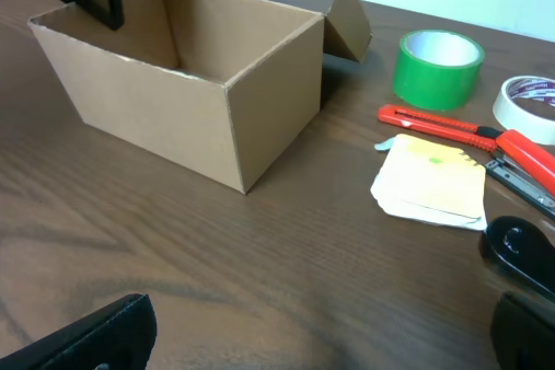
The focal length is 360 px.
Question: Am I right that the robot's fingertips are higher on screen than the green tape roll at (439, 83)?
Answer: No.

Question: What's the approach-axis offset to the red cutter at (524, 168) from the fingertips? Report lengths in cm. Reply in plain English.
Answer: The remaining forward travel before the fingers are even with the red cutter at (524, 168) is 19.3 centimetres.

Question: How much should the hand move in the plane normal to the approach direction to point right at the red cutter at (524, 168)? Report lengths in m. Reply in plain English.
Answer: The in-plane displacement from the gripper axis to the red cutter at (524, 168) amounts to 0.162 metres to the right and 0.030 metres down.

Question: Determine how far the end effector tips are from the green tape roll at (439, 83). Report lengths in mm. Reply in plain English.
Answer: From the end effector fingertips to the green tape roll at (439, 83) it is 320 millimetres.

